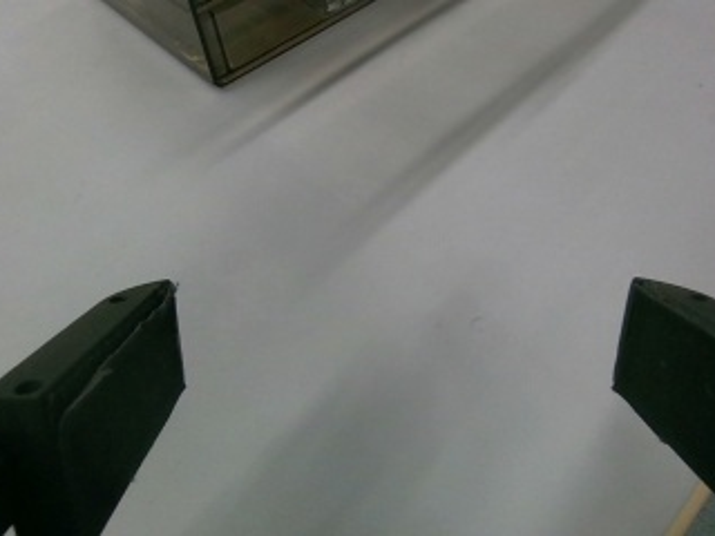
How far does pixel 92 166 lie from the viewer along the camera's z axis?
19.8 cm

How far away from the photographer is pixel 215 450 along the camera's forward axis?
14.1 cm

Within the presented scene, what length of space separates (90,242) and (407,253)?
11.8 cm

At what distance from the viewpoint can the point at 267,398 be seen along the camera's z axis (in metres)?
0.149

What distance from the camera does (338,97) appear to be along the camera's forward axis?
21.5 cm

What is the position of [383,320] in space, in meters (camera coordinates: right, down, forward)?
(0.008, 0.017, 0.161)

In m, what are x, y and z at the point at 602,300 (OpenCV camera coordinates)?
(0.082, 0.011, 0.163)

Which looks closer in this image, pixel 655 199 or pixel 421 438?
pixel 421 438

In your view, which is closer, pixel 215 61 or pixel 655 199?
pixel 655 199

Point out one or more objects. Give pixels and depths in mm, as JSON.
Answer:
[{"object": "box", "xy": [246, 34], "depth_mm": 213}]

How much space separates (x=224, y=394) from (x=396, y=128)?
0.416ft

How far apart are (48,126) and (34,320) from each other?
3.84 inches

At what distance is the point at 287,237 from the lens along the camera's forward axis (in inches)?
7.01

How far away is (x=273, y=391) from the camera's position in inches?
5.89

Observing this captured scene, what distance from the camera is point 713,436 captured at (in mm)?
73

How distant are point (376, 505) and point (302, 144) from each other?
5.47 inches

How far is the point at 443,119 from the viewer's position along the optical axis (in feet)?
0.679

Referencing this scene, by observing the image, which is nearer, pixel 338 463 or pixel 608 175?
pixel 338 463
